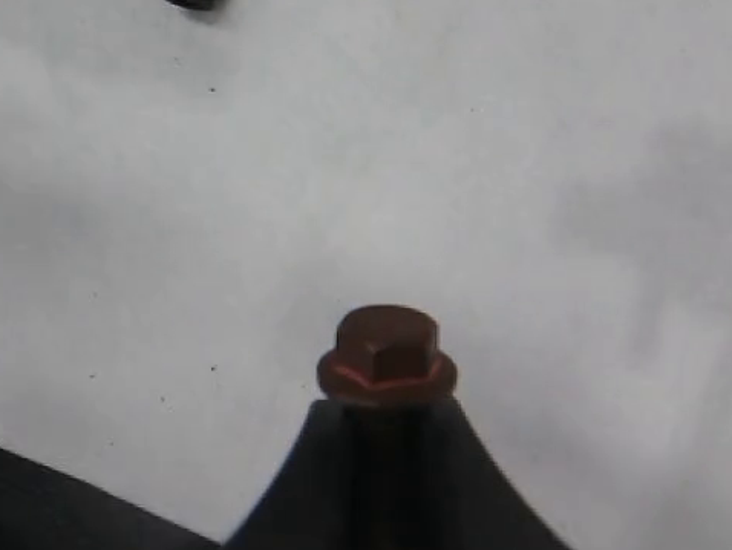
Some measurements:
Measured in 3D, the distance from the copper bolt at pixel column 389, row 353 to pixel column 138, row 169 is 22.7 centimeters.
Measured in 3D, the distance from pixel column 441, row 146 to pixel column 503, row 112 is 2.5 centimeters.
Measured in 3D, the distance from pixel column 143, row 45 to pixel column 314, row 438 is 23.1 centimeters.
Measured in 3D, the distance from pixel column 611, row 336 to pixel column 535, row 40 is 10.8 centimeters.
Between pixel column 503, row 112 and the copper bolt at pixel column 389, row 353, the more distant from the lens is pixel column 503, row 112.
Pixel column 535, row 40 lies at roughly 26.3 centimeters from the camera.
